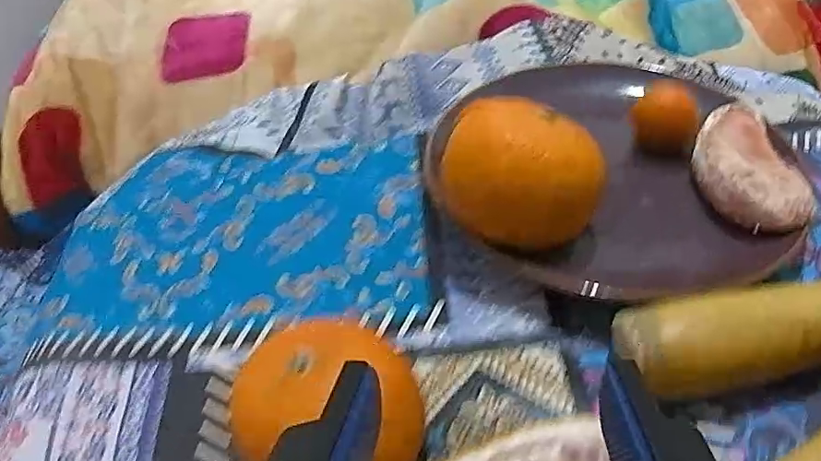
<question>Grasp planning: width of the orange seen at <524, 171>?
Options: 3cm | 6cm</question>
<answer>6cm</answer>
<question>Tell me the distance between the camera and the plate.
Options: 7cm | 14cm | 25cm</question>
<answer>25cm</answer>
<question>which one is more distant the orange seen at <524, 171> or the bright blanket seen at <221, 0>
Options: the orange | the bright blanket</question>
<answer>the bright blanket</answer>
<question>How far apart, point to point, are the plate seen at <652, 242> and the orange seen at <524, 171>?
Options: 2cm | 8cm | 4cm</question>
<answer>8cm</answer>
